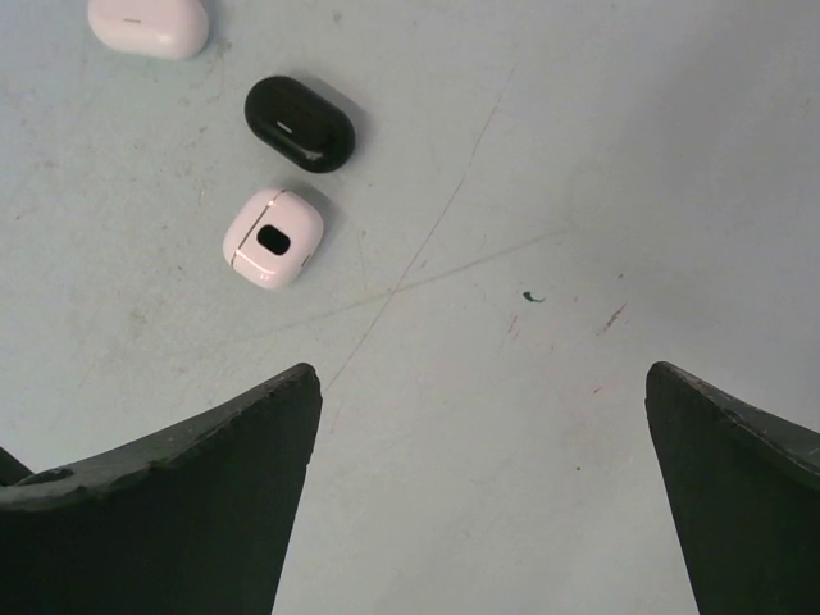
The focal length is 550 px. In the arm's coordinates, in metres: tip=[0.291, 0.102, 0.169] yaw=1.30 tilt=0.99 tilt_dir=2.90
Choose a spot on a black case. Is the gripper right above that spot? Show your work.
Black case: pixel (295, 121)
Where the gripper would land: (494, 369)
Error right in the picture ≈ -0.107 m
Error up in the picture ≈ 0.135 m
Picture right, in the arm's axes = (cos(yaw), sin(yaw)) = (cos(1.30), sin(1.30)) = (0.267, 0.964)
Picture up, in the arm's axes = (-sin(yaw), cos(yaw)) = (-0.964, 0.267)
Move = error right × picture right + error up × picture up = -0.107 × (0.267, 0.964) + 0.135 × (-0.964, 0.267) = (-0.159, -0.067) m
New position = tip + move = (0.291, 0.102) + (-0.159, -0.067) = (0.132, 0.035) m
Length of the move = √((-0.159)² + (-0.067)²) = 0.173 m
Lined up (within 0.02 m)? 0.173 ≥ 0.02, so no
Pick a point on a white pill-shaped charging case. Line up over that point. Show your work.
White pill-shaped charging case: pixel (276, 231)
Where the gripper would land: (494, 369)
Error right in the picture ≈ -0.118 m
Error up in the picture ≈ 0.075 m
Picture right, in the arm's axes = (cos(yaw), sin(yaw)) = (cos(1.30), sin(1.30)) = (0.267, 0.964)
Picture up, in the arm's axes = (-sin(yaw), cos(yaw)) = (-0.964, 0.267)
Move = error right × picture right + error up × picture up = -0.118 × (0.267, 0.964) + 0.075 × (-0.964, 0.267) = (-0.104, -0.094) m
New position = tip + move = (0.291, 0.102) + (-0.104, -0.094) = (0.187, 0.008) m
Length of the move = √((-0.104)² + (-0.094)²) = 0.140 m
Lined up before the move (within 0.02 m)? 0.140 ≥ 0.02, so no
